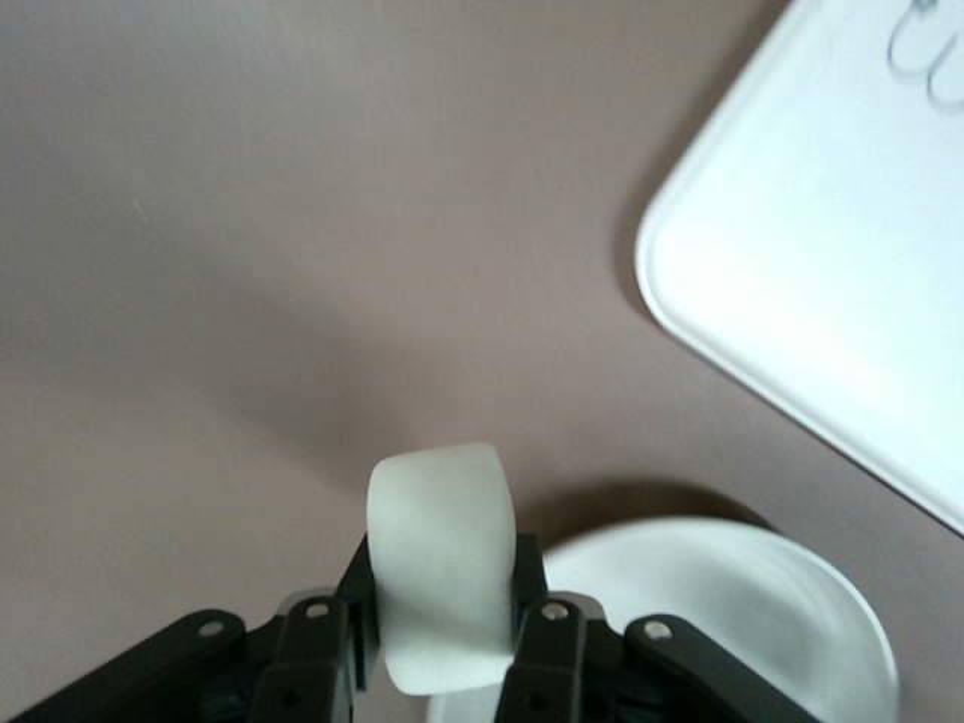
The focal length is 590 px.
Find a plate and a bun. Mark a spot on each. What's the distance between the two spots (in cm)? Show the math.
Plate: pixel (723, 619), depth ~ 24.9 cm
Bun: pixel (440, 565), depth ~ 13.3 cm
Difference across the image ~ 12.9 cm
Depth difference = 24.9 - 13.3 = 11.6 cm
Straight-line distance = sqrt(difference across the image**2 + depth difference**2) = sqrt(12.9**2 + 11.6**2) = 17.3 cm
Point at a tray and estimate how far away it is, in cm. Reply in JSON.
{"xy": [844, 271], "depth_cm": 21.3}
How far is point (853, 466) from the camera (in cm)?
23.6
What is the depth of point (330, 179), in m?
0.206
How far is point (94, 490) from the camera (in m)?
0.231
